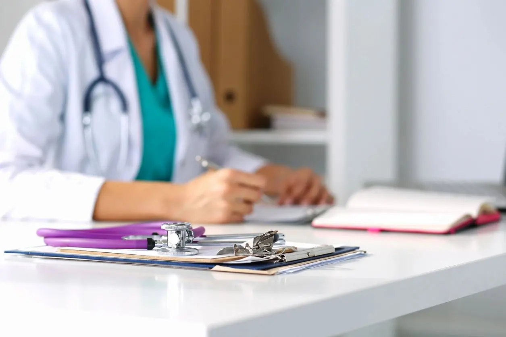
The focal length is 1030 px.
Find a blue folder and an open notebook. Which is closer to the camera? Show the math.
Blue folder: pixel (188, 266), depth ≈ 91.0 cm
Open notebook: pixel (409, 211), depth ≈ 133.5 cm
Depths: 91.0 < 133.5
Closer to the camera: blue folder
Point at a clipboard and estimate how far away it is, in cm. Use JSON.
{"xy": [198, 266], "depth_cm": 91.1}
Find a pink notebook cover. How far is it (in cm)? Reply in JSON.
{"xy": [452, 229], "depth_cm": 125.4}
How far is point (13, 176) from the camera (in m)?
1.50
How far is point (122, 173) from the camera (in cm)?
177.3
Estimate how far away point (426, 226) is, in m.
1.25
